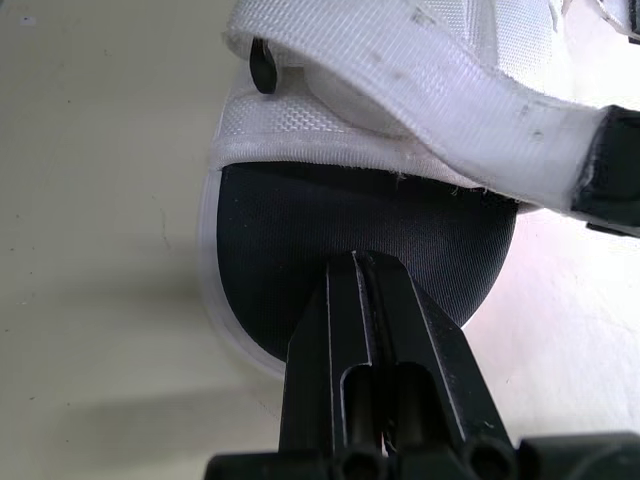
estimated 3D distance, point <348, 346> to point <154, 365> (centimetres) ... 7
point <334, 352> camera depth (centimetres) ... 6
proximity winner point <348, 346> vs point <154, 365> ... point <348, 346>
